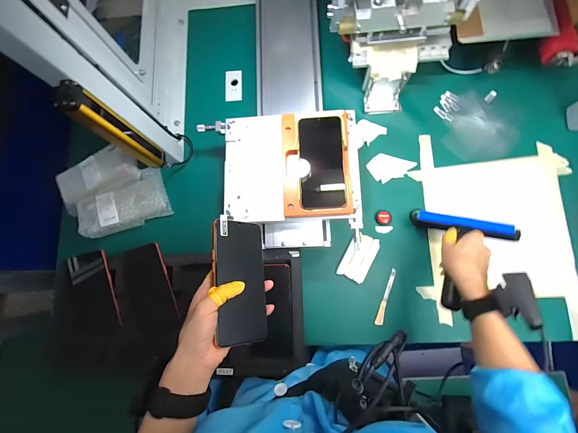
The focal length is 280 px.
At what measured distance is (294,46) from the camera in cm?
55.4

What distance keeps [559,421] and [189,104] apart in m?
0.78

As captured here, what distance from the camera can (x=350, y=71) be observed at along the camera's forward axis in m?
0.62

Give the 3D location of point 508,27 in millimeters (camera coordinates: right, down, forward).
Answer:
(380, -328, 480)

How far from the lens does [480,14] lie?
49.2cm

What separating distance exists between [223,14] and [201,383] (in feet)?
2.50

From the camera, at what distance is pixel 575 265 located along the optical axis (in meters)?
0.52

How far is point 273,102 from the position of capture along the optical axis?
541 millimetres

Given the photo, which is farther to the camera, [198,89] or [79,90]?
[198,89]

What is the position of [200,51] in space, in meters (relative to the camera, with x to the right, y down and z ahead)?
(-0.208, -0.388, 0.650)

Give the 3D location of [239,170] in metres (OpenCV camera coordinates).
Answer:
(-0.090, -0.084, 0.500)

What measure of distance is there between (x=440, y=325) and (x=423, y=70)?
0.53 metres

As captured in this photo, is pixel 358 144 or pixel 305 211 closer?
pixel 305 211

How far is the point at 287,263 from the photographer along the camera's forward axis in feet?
1.72

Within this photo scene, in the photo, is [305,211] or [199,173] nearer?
[305,211]

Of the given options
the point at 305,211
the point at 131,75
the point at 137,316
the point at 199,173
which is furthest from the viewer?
the point at 199,173

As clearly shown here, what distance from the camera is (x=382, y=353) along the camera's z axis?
0.30 m

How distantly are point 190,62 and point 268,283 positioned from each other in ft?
1.84

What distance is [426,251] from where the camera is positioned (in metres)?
0.56

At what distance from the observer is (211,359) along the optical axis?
325 mm

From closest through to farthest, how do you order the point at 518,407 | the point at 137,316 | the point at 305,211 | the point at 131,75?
the point at 518,407
the point at 305,211
the point at 131,75
the point at 137,316

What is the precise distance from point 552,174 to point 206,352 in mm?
704

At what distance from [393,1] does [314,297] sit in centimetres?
51.7
